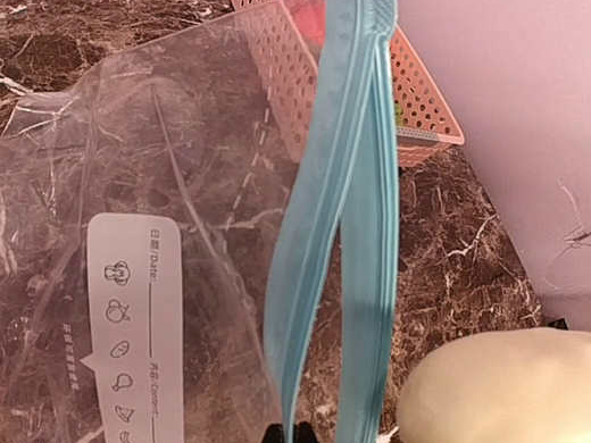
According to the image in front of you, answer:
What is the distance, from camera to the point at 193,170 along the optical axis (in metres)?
0.293

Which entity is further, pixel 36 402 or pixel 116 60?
pixel 116 60

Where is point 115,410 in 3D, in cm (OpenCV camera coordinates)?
(-10.9, 11.4, 20.0)

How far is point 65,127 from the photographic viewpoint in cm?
26.2

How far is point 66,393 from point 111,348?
0.138 ft

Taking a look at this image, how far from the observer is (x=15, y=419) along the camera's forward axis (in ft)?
0.543

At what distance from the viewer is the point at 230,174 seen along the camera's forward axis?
0.971 ft

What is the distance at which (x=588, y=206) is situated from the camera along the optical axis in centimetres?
51.8

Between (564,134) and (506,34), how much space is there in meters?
0.195

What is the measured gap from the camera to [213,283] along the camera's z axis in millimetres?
272

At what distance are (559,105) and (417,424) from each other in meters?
0.649

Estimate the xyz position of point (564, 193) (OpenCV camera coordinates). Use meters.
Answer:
(0.449, -0.049, 0.545)

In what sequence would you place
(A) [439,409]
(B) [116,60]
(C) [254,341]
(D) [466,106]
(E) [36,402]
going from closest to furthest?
(A) [439,409], (E) [36,402], (C) [254,341], (B) [116,60], (D) [466,106]

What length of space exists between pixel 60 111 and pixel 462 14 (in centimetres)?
66.3

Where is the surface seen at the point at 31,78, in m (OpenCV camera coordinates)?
(-0.221, -0.122, 0.261)

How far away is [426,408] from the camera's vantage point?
0.064m

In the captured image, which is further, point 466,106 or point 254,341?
point 466,106

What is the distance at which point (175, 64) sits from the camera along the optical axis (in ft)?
1.077

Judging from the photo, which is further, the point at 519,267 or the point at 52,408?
the point at 519,267

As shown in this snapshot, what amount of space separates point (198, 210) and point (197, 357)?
0.354ft

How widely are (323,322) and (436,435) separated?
0.830 feet

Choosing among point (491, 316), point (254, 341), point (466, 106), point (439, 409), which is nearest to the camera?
point (439, 409)

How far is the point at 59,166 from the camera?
24.8cm
